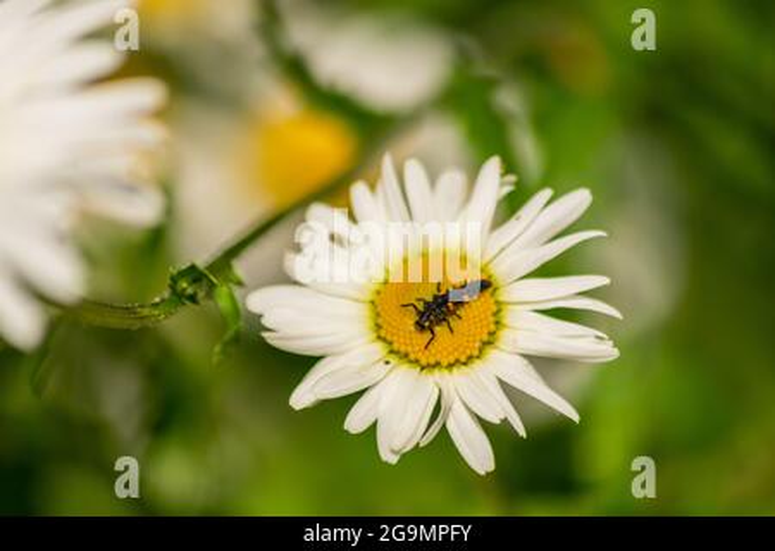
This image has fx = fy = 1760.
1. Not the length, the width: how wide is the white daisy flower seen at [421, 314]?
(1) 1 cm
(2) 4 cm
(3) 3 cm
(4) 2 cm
2
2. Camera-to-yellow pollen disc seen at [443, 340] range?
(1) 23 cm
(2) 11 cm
1
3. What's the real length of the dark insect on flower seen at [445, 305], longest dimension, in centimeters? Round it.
1 cm
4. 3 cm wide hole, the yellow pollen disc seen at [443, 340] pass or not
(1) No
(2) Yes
2
